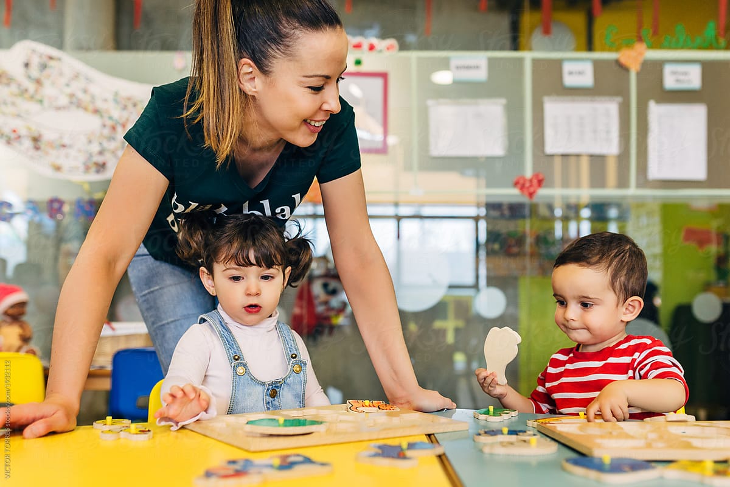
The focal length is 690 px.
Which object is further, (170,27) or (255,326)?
(170,27)

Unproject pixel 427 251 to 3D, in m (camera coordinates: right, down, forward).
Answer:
(0.26, 0.03, 2.86)

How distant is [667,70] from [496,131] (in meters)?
0.76

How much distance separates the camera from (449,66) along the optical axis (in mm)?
2863

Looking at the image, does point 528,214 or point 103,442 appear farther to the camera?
point 528,214

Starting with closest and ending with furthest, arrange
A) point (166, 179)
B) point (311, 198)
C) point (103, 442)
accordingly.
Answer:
point (103, 442)
point (166, 179)
point (311, 198)

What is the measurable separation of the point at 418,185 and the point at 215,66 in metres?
1.85

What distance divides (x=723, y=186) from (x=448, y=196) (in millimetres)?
1141

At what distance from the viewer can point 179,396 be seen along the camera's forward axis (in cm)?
76

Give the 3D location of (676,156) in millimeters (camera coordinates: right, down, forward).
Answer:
(1286, -358, 2861)

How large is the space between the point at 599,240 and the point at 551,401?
291 mm

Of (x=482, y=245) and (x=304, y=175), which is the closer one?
(x=304, y=175)

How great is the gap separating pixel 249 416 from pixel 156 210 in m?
0.39

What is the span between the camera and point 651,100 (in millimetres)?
2873

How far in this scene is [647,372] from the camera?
1.04 meters

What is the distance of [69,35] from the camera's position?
2.82 meters

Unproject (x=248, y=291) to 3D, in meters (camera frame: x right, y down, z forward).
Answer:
(-0.19, 0.08, 1.12)

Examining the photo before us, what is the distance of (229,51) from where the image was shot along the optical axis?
1.06 meters

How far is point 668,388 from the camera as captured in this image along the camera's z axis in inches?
37.7

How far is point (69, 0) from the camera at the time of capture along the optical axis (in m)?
2.87

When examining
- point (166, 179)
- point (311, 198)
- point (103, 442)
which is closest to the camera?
point (103, 442)

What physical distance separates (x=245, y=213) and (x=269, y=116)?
8.3 inches

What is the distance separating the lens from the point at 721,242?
2.88m
